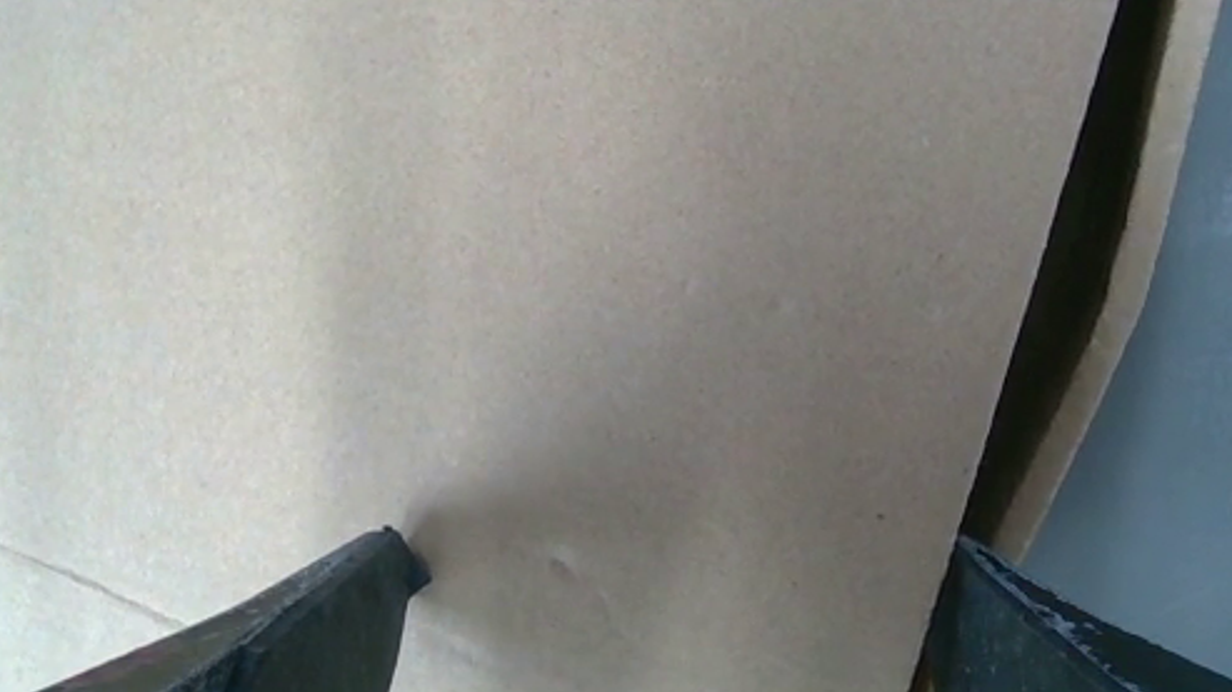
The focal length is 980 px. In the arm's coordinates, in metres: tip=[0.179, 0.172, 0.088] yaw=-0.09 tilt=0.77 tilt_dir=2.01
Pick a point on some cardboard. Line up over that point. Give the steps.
Cardboard: pixel (556, 193)
Going straight down, the gripper lands at: (662, 548)
Error right in the image ~ -0.016 m
Error up in the image ~ 0.052 m
Image right, in the arm's axes = (cos(yaw), sin(yaw)) = (cos(-0.09), sin(-0.09)) = (0.996, -0.090)
Image up, in the arm's axes = (-sin(yaw), cos(yaw)) = (0.090, 0.996)
Move = error right * image right + error up * image up = -0.016 * (0.996, -0.090) + 0.052 * (0.090, 0.996) = (-0.011, 0.053) m
Goal = tip + move = (0.179, 0.172) + (-0.011, 0.053) = (0.168, 0.225) m
Distance to move = sqrt((-0.011)**2 + 0.053**2) = 0.054 m
Already lined up (within 0.02 m)? 0.054 >= 0.02, so no
